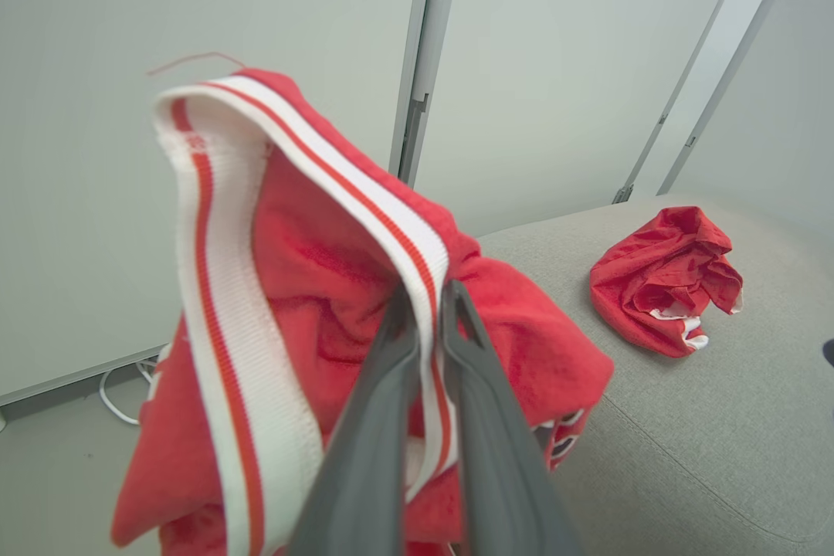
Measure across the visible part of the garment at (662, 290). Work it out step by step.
Real span: about 16.2 cm
Endpoints: (619, 334), (722, 231)
Span in pixels = sqrt((722 - 619)^2 + (334 - 231)^2) = 146 px
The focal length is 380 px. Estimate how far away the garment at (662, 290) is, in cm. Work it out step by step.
Distance = focal length * real span / span in pixels = 380 * 16.2 / 146 = 42.2 cm
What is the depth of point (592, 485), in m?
0.409
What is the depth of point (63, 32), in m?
0.368
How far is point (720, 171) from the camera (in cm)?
124.4
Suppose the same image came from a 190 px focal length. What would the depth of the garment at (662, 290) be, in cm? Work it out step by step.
Distance = focal length * real span / span in pixels = 190 * 16.2 / 146 = 21.1 cm
